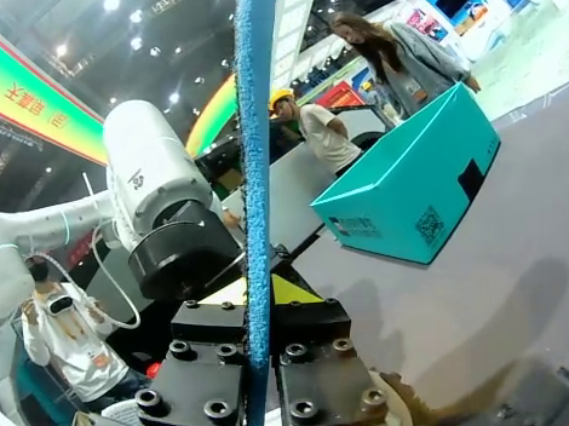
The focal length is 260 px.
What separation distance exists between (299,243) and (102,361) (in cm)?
209.2

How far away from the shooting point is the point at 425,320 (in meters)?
0.235

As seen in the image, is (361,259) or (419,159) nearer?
(419,159)

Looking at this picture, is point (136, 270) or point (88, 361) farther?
point (88, 361)

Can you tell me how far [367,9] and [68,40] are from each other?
342.15 inches

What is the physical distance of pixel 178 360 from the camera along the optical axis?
0.208ft

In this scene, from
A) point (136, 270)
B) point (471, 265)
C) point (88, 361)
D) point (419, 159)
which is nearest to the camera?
point (136, 270)

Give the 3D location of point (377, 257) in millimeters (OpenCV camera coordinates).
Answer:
(176, 86, 462)

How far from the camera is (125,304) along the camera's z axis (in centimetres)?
217.8

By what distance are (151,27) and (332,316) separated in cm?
648.7

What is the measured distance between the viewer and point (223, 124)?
651.5 cm

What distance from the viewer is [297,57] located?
6.908 metres

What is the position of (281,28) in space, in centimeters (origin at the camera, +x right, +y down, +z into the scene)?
(2.6, -536.6, 612.4)

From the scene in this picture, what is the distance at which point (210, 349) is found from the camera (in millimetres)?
71

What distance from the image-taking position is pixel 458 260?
0.866 feet

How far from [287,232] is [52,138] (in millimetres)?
5812

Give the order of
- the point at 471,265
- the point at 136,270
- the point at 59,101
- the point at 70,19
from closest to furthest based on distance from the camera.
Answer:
1. the point at 136,270
2. the point at 471,265
3. the point at 70,19
4. the point at 59,101

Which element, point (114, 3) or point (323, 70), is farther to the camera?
point (323, 70)

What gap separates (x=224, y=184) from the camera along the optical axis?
270.1cm

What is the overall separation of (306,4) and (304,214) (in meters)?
6.766

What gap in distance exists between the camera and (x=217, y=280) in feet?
0.692

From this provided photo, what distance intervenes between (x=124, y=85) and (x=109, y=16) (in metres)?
1.904

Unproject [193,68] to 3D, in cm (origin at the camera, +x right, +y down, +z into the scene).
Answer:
(-243.8, -389.4, 584.1)
